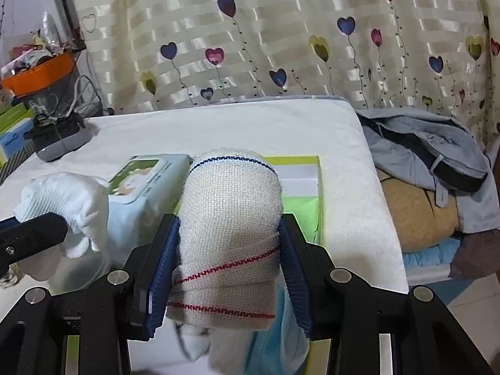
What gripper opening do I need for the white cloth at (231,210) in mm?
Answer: 38 mm
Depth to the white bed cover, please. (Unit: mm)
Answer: 260 mm
